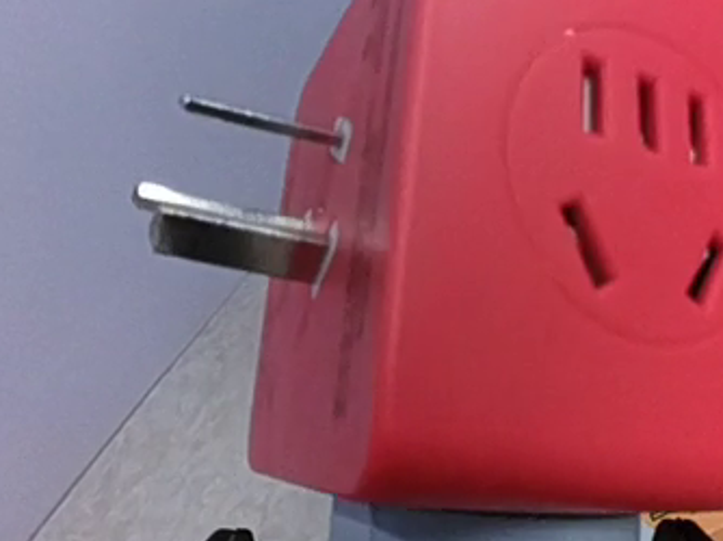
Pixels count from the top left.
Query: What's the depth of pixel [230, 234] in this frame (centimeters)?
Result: Around 8.5 cm.
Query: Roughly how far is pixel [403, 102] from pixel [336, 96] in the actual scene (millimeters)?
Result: Around 32 mm.
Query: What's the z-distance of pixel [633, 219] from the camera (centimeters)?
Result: Around 6.3 cm.
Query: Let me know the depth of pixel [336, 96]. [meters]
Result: Around 0.091 m.
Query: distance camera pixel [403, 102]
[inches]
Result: Around 2.4 in.
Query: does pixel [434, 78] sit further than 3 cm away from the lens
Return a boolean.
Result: True
